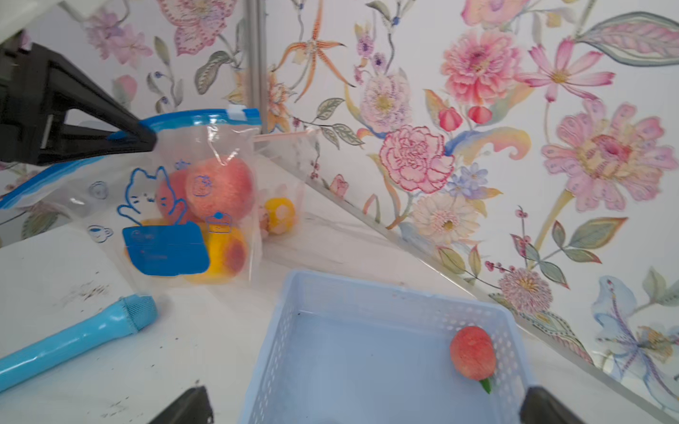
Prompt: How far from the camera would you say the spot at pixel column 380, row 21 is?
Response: It's 57.2 centimetres away.

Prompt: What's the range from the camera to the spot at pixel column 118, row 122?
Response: The camera is 25.1 centimetres from the spot at pixel column 118, row 122.

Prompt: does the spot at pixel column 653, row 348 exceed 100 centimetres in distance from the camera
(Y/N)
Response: N.

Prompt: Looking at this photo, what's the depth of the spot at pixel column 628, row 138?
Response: 40.5 centimetres or so.

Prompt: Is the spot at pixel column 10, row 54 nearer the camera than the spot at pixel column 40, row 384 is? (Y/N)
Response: Y.

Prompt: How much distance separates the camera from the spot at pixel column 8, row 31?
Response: It's 19.1 centimetres away.

